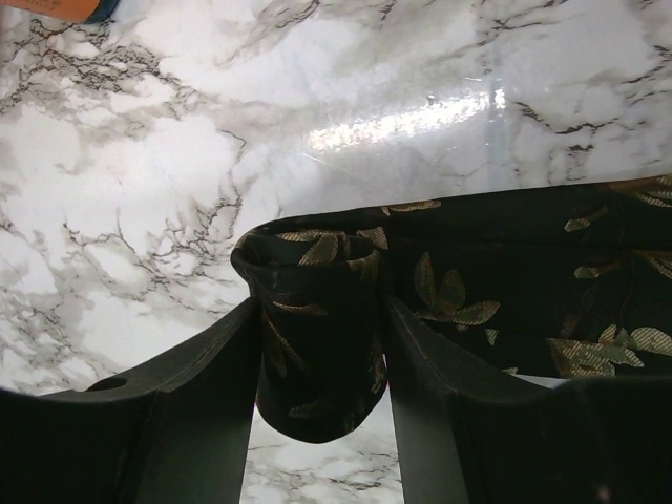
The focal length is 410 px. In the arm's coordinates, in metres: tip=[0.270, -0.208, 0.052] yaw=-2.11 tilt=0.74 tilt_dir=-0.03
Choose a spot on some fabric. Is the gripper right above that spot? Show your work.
Fabric: pixel (547, 282)
Where the gripper would land: (321, 308)
Gap right in the image ≈ 0.074 m
Gap up in the image ≈ 0.011 m
Image right, in the arm's axes = (cos(yaw), sin(yaw)) = (cos(-2.11), sin(-2.11)) = (-0.513, -0.858)
Image up, in the arm's axes = (-sin(yaw), cos(yaw)) = (0.858, -0.513)
Move = gap right * image right + gap up * image up = 0.074 * (-0.513, -0.858) + 0.011 * (0.858, -0.513) = (-0.029, -0.069) m
Target = tip + move = (0.270, -0.208) + (-0.029, -0.069) = (0.241, -0.277) m
Length of the move = sqrt((-0.029)^2 + (-0.069)^2) = 0.075 m
Lined up (within 0.02 m)? 0.075 >= 0.02, so no
